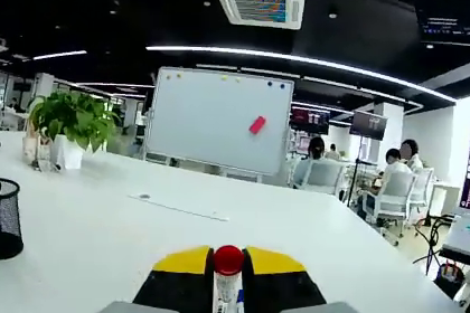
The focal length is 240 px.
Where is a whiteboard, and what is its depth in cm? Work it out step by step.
Location: (203, 114)
Opposite edges: (152, 109), (287, 128)
Size in pixels = √((287 − 152)² + (128 − 109)²) = 136 px
Real size ≈ 89.5 cm
Distance = focal length × real size / size in pixels = 240 × 89.5 / 136 = 157.9 cm
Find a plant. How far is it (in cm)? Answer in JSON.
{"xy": [78, 115], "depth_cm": 70.5}
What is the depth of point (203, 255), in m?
0.096
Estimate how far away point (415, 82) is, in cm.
360.9
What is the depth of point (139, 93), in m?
4.479
